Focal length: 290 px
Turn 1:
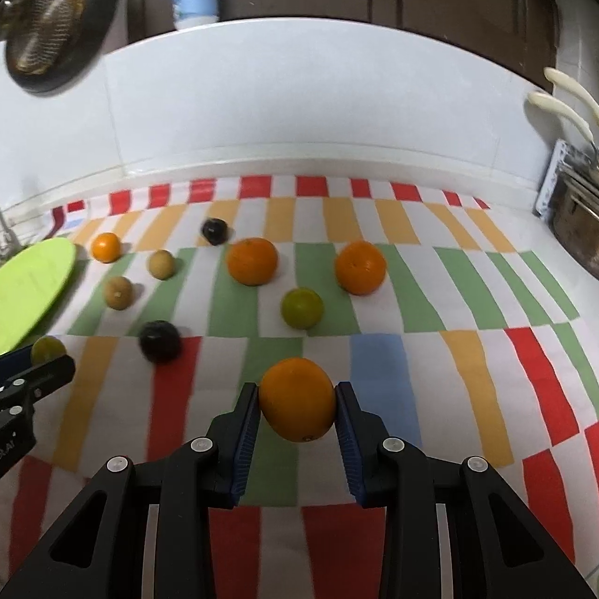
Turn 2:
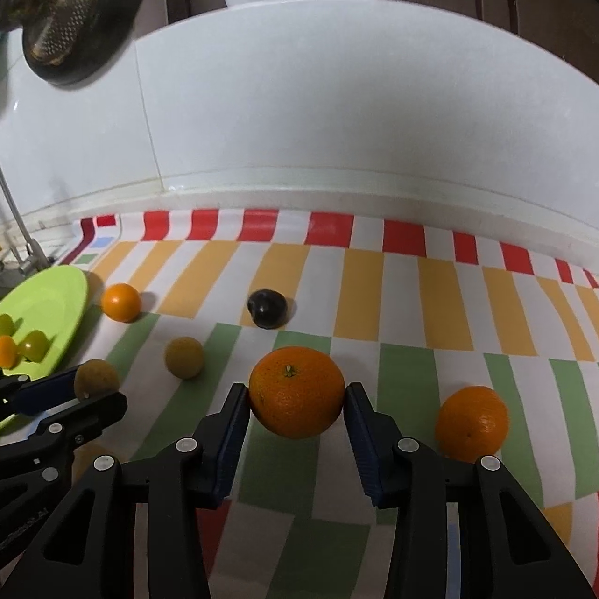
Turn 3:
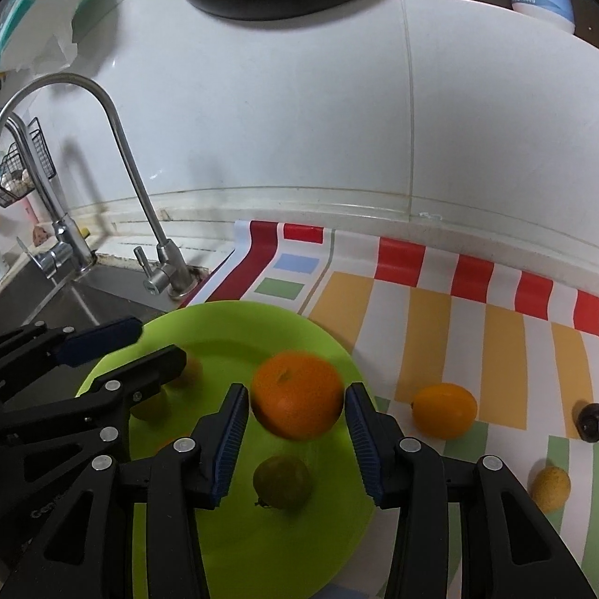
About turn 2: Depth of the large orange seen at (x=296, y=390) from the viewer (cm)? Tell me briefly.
Close to 10.6cm.
